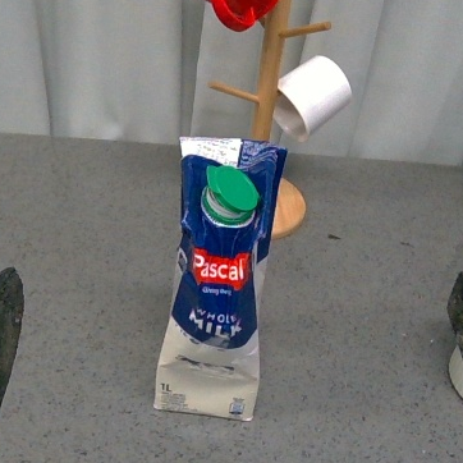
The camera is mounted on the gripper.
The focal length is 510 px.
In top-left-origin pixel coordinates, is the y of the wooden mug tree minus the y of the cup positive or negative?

positive

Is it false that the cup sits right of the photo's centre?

no

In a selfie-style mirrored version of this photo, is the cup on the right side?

no

